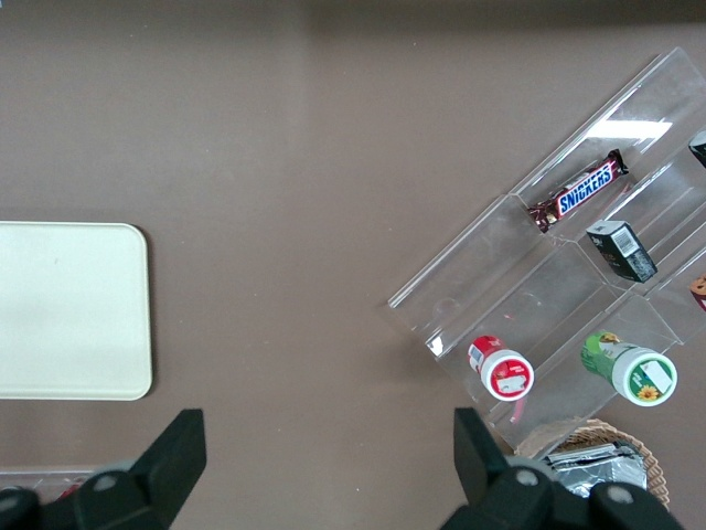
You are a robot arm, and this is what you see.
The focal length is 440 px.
Q: If I drew a straight line from the surface at (x=544, y=310) to the surface at (x=525, y=87), how long would it be?
A: 30.8 centimetres
Q: From this vantage point, how far off is the surface at (x=406, y=440)?
A: 64.9 centimetres
Q: distance camera the surface at (x=258, y=300)
A: 62.5 centimetres
Q: What's the range from the camera to the surface at (x=525, y=87)?
A: 59.3 centimetres
Q: distance from the surface at (x=359, y=505) to the surface at (x=258, y=300)?
A: 34.5 centimetres
Q: From where this photo was taken, how far away is the surface at (x=573, y=334)?
A: 62.2 centimetres
Q: In this picture, how far from the camera is the surface at (x=595, y=166)?
A: 56.8 centimetres
